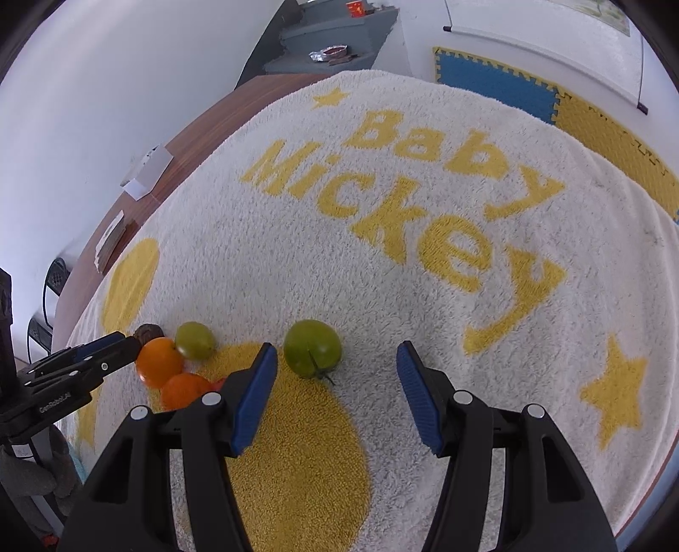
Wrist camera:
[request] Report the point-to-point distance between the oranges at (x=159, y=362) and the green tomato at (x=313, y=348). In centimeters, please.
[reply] Close to 11.6 cm.
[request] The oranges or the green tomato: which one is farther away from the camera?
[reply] The oranges are further.
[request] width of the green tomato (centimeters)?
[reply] It measures about 2.9 cm.
